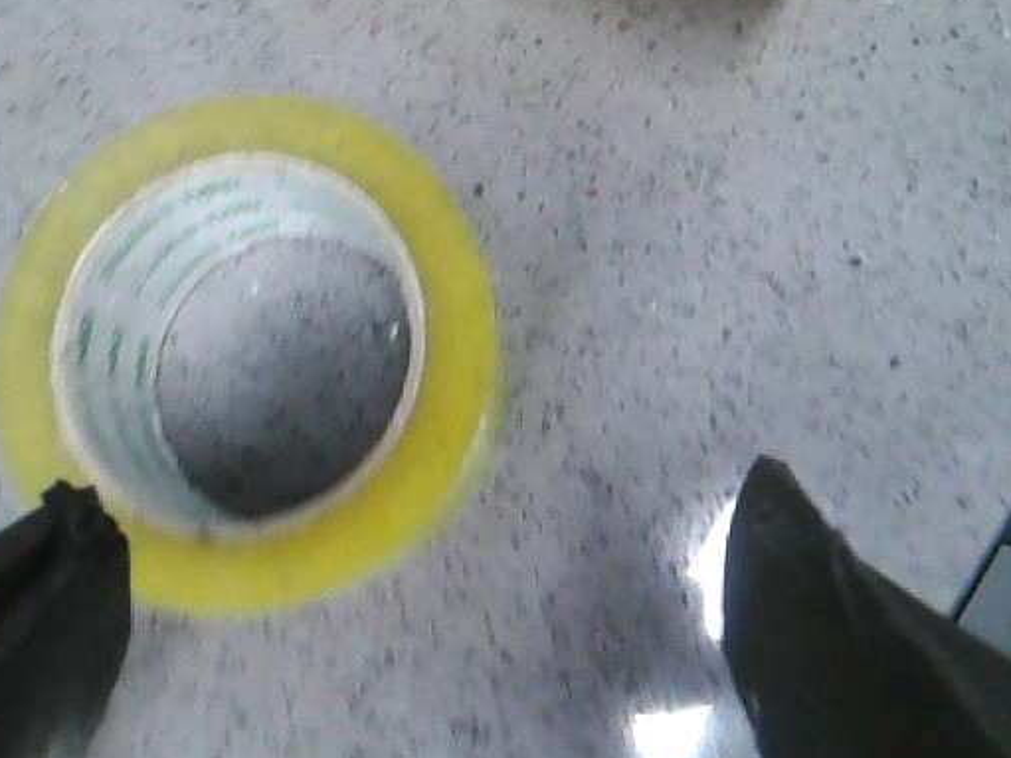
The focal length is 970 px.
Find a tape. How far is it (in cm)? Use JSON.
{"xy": [224, 175], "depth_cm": 21.9}
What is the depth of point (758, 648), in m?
0.10
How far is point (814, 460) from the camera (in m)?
0.23
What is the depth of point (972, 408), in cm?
23.1
